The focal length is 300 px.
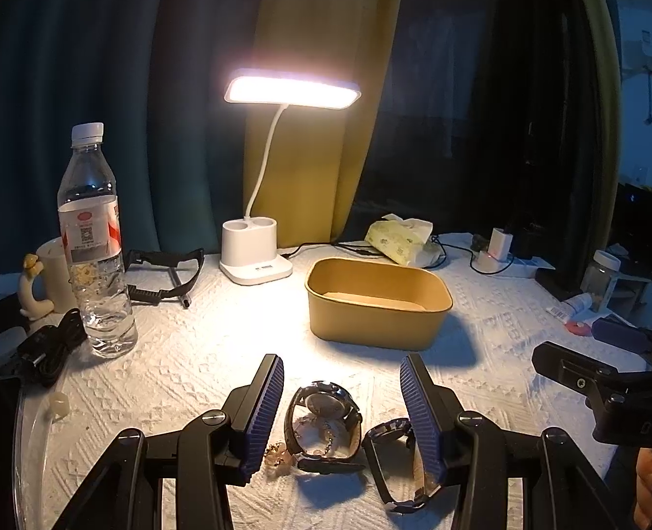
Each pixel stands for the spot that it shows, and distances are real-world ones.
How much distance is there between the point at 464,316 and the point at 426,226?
0.633 feet

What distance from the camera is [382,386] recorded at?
263 millimetres

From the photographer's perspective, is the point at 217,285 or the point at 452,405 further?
the point at 217,285

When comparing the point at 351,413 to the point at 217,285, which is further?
the point at 217,285

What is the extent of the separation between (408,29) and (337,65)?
37.7cm

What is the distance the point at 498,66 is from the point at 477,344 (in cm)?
101.8

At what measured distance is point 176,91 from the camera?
0.366 metres

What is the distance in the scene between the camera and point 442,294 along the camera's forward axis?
13.59 inches

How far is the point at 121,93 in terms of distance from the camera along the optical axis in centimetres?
31.9

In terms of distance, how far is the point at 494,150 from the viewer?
898 mm

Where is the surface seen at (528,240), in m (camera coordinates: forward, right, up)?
(0.542, 0.436, 0.059)

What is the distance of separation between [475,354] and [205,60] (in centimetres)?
56.4

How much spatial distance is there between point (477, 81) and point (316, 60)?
69.5cm

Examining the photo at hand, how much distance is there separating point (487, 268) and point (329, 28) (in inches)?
21.16

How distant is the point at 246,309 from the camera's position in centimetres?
36.4

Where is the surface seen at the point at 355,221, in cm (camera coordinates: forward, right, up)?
(66.3, 6.5, 9.7)

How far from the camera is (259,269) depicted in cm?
45.1

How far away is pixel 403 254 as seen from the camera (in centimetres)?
50.5

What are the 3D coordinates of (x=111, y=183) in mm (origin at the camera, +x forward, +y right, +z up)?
(211, -191, 75)

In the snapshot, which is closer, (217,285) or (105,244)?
(105,244)

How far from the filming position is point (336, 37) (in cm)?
39.0

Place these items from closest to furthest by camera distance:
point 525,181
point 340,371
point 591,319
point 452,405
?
point 452,405 → point 340,371 → point 591,319 → point 525,181

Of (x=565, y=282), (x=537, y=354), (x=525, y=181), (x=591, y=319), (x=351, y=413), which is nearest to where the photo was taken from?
(x=537, y=354)
